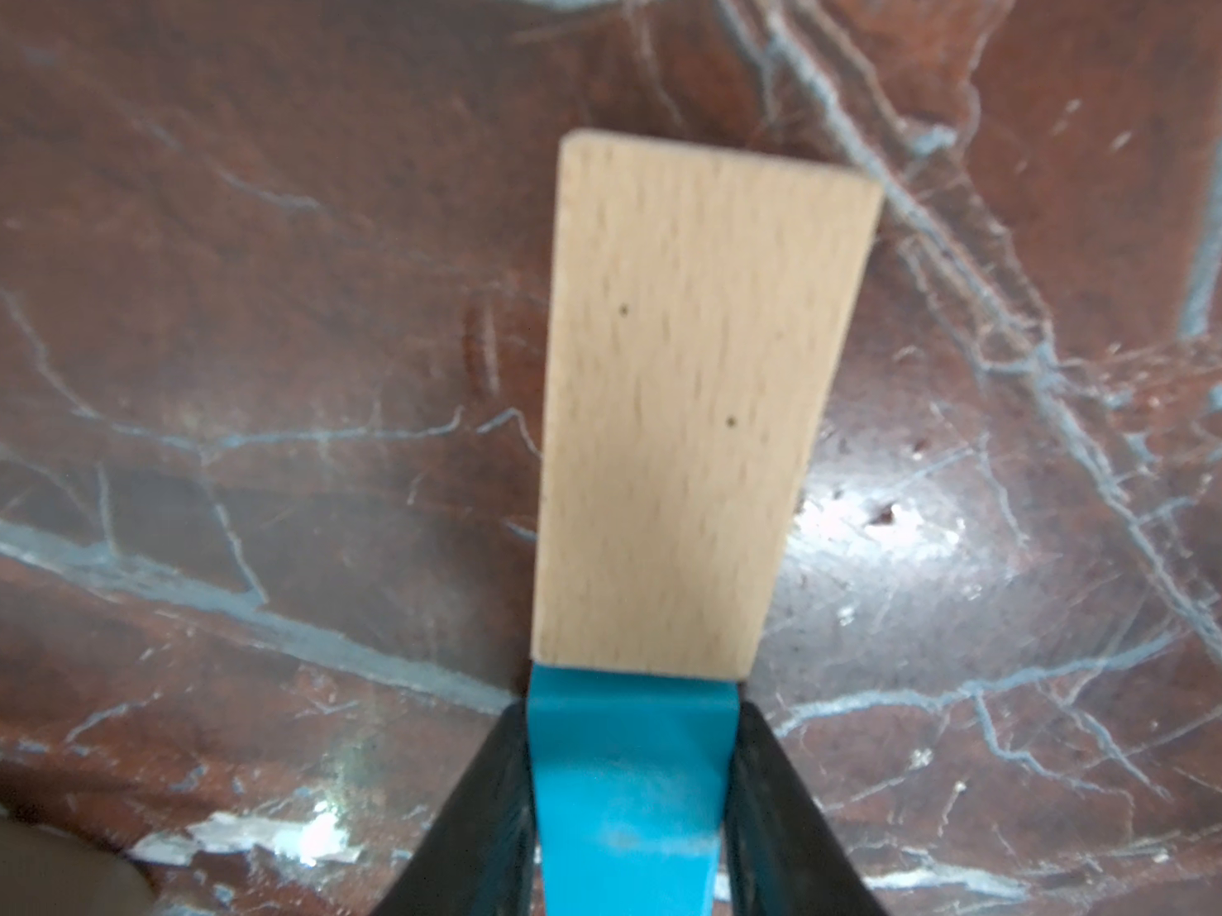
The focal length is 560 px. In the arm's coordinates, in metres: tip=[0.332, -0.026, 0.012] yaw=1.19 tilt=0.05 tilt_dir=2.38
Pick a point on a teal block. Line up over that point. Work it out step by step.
Teal block: pixel (627, 782)
Where the gripper would land: (632, 732)
Offset right in the picture ≈ -0.001 m
Offset up in the picture ≈ 0.004 m
Picture right, in the arm's axes = (cos(yaw), sin(yaw)) = (cos(1.19), sin(1.19)) = (0.372, 0.928)
Picture up, in the arm's axes = (-sin(yaw), cos(yaw)) = (-0.928, 0.372)
Move = offset right × picture right + offset up × picture up = -0.001 × (0.372, 0.928) + 0.004 × (-0.928, 0.372) = (-0.004, 0.001) m
Goal = tip + move = (0.332, -0.026) + (-0.004, 0.001) = (0.328, -0.025) m
Distance to move = √((-0.004)² + 0.001²) = 0.004 m
Lined up before the move (within 0.02 m)? 0.004 < 0.02, so yes
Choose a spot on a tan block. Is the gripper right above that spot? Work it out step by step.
Tan block: pixel (699, 397)
Where the gripper would land: (632, 732)
Offset right in the picture ≈ 0.007 m
Offset up in the picture ≈ 0.063 m
Picture right, in the arm's axes = (cos(yaw), sin(yaw)) = (cos(1.19), sin(1.19)) = (0.372, 0.928)
Picture up, in the arm's axes = (-sin(yaw), cos(yaw)) = (-0.928, 0.372)
Move = offset right × picture right + offset up × picture up = 0.007 × (0.372, 0.928) + 0.063 × (-0.928, 0.372) = (-0.056, 0.030) m
Goal = tip + move = (0.332, -0.026) + (-0.056, 0.030) = (0.276, 0.004) m
Distance to move = √((-0.056)² + 0.030²) = 0.064 m
Lined up (within 0.02 m)? 0.064 ≥ 0.02, so no
